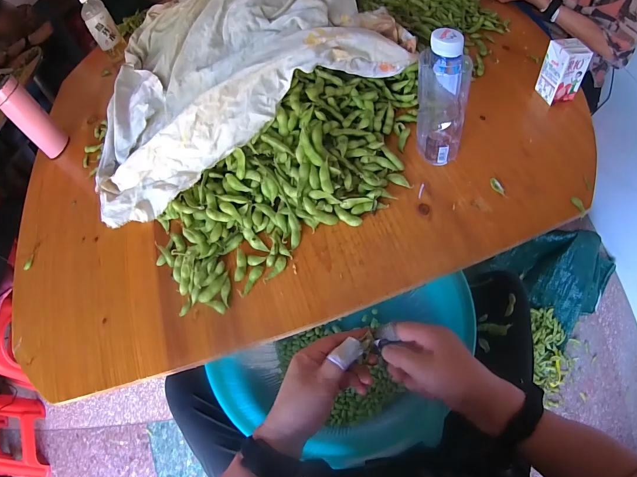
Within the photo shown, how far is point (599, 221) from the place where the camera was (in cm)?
114.8

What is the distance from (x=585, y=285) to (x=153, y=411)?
1615 mm

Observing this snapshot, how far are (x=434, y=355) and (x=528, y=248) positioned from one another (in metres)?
0.984

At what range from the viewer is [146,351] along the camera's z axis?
0.395 m

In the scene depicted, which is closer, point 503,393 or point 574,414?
point 503,393

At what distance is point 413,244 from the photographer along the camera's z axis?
40.0 cm

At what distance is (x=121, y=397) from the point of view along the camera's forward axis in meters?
1.149

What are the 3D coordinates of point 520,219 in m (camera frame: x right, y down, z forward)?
(0.246, -0.025, 0.391)

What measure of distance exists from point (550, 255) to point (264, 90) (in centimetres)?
106.5

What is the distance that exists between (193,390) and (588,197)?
2.157ft

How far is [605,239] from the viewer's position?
112.9cm

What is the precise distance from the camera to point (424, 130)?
408 millimetres

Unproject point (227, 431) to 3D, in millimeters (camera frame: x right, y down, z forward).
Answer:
(-138, 283, 466)

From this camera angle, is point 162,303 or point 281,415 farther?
point 162,303

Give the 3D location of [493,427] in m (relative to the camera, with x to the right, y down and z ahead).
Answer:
(0.164, 0.178, 0.276)

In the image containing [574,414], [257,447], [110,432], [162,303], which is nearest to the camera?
[257,447]

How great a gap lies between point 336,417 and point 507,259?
0.844 meters

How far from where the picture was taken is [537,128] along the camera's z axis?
458mm

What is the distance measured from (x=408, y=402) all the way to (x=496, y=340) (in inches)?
7.37

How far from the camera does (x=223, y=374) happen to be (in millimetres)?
532

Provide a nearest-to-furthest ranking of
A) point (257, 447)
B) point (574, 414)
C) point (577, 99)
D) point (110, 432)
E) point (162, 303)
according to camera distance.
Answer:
point (257, 447) → point (162, 303) → point (577, 99) → point (574, 414) → point (110, 432)

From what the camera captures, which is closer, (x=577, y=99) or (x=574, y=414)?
(x=577, y=99)

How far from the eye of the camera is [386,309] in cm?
66.6
